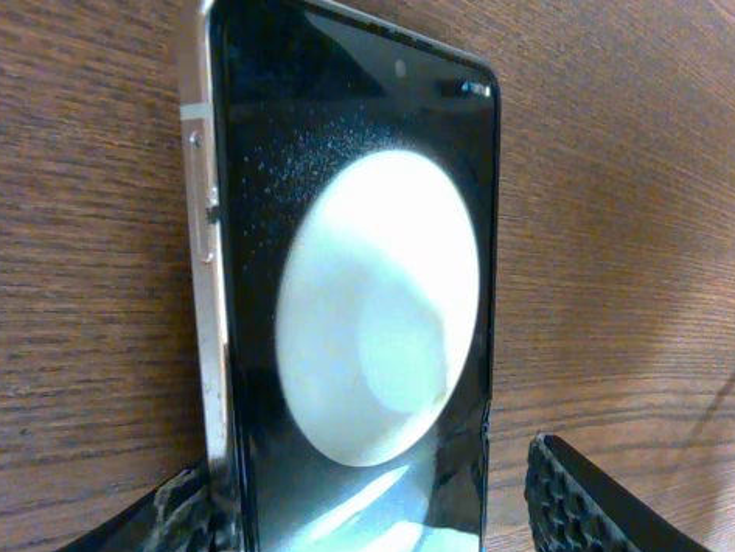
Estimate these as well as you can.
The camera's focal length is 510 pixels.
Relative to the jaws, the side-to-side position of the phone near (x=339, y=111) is 0.4 inches to the left.
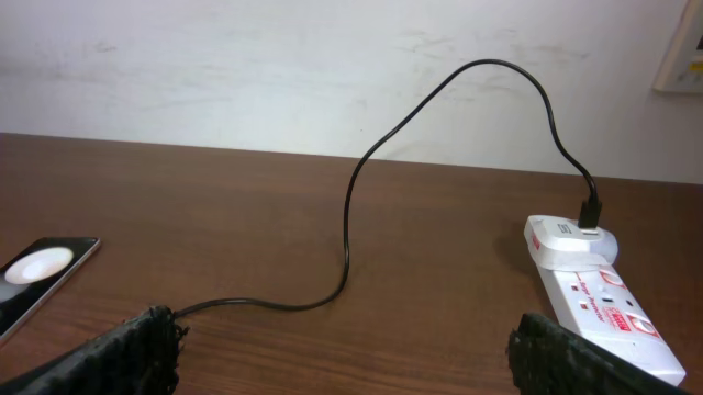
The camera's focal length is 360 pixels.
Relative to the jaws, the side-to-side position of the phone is 12.5 inches to the left.
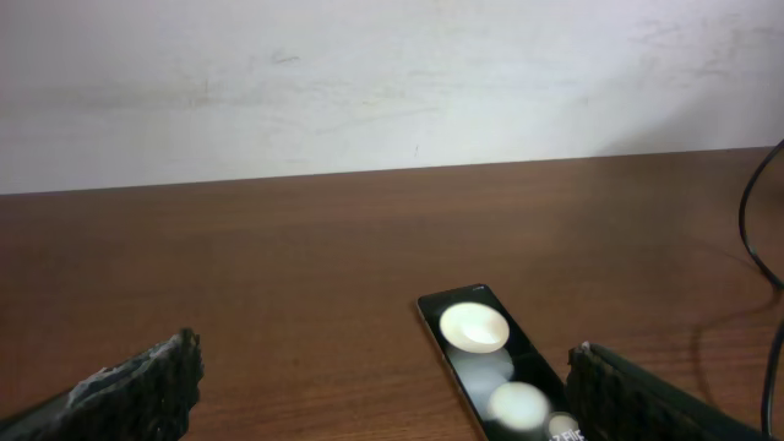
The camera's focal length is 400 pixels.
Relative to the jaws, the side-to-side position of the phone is 3.3 inches to the right.
